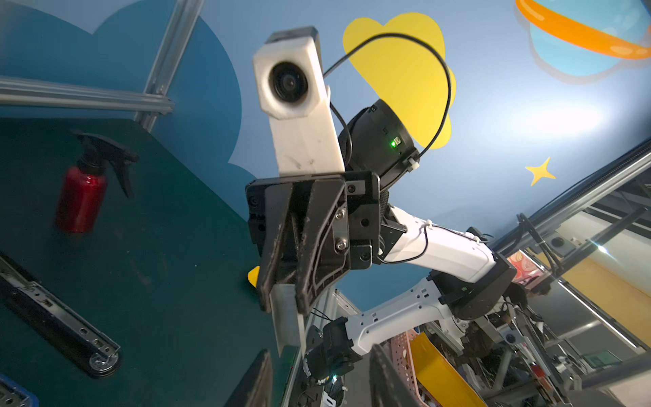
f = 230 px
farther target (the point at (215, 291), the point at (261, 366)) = point at (215, 291)
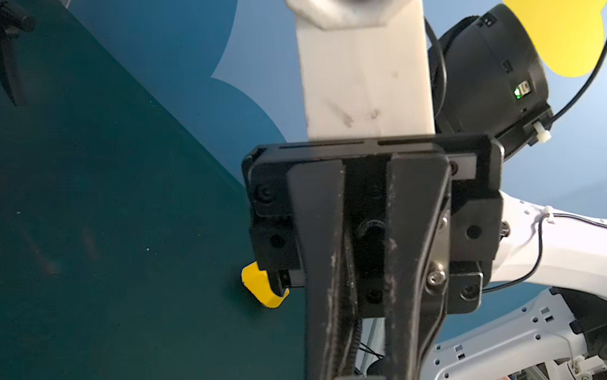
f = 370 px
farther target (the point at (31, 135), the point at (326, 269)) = point at (31, 135)
